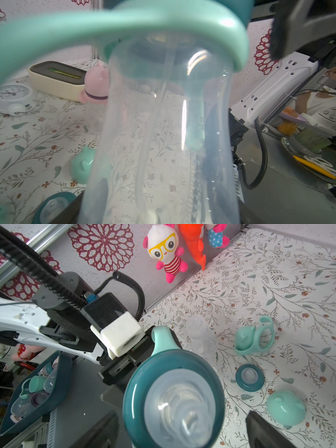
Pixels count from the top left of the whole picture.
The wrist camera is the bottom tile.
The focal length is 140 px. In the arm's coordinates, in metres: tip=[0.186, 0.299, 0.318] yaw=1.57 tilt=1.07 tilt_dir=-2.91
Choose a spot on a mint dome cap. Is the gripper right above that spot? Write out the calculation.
Mint dome cap: at (285, 407)
Going straight down, the gripper lands at: (230, 429)
Offset right in the image ≈ 0.119 m
Offset up in the image ≈ 0.036 m
Image right, in the arm's axes = (cos(yaw), sin(yaw)) = (cos(1.57), sin(1.57)) = (0.001, 1.000)
Image up, in the arm's axes = (-sin(yaw), cos(yaw)) = (-1.000, 0.001)
Move = offset right × image right + offset up × image up = 0.119 × (0.001, 1.000) + 0.036 × (-1.000, 0.001) = (-0.036, 0.119) m
Target = tip + move = (0.186, 0.299) + (-0.036, 0.119) = (0.150, 0.418) m
Distance to move = √((-0.036)² + 0.119²) = 0.124 m
Lined up (within 0.02 m)? 0.124 ≥ 0.02, so no
